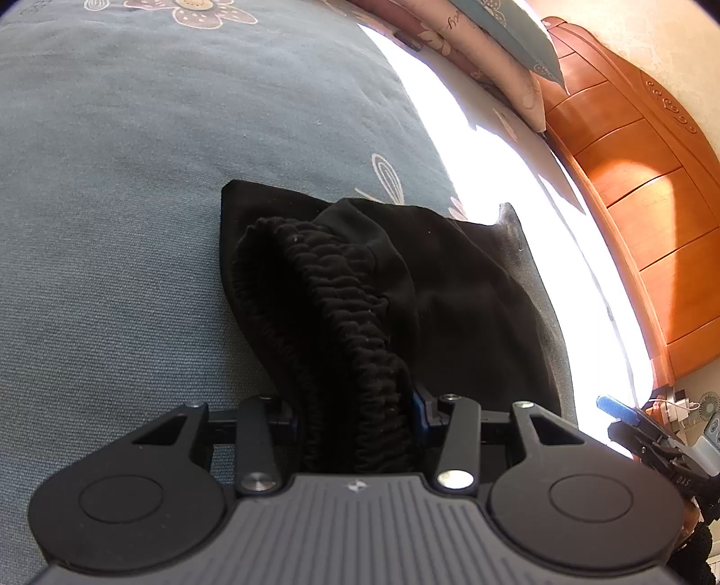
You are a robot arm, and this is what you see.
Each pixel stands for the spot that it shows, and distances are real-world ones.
need distance pixel x=485, y=318 to pixel x=227, y=327
about 156 mm
need distance pixel x=164, y=214 to pixel x=637, y=231
about 1260 mm
need distance pixel x=364, y=469 to pixel x=104, y=427
about 104 mm
Which of pixel x=364, y=469 and pixel x=637, y=231 is at the greater distance from the camera?
pixel x=637, y=231
